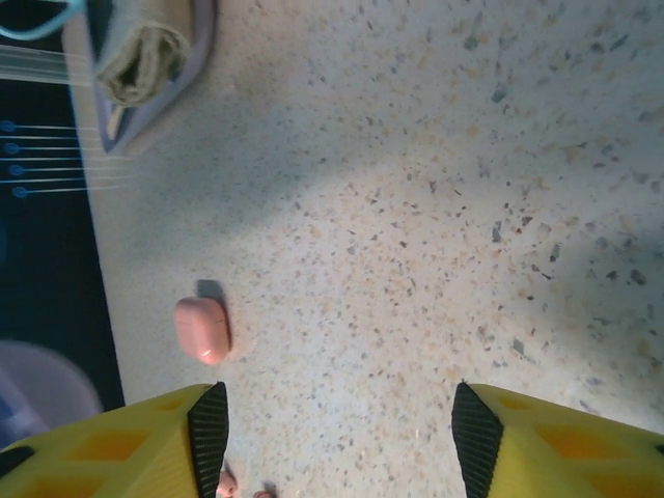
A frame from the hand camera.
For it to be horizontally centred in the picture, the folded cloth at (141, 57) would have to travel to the right.
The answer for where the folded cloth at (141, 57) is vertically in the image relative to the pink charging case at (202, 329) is up.
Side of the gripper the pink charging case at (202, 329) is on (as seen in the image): left
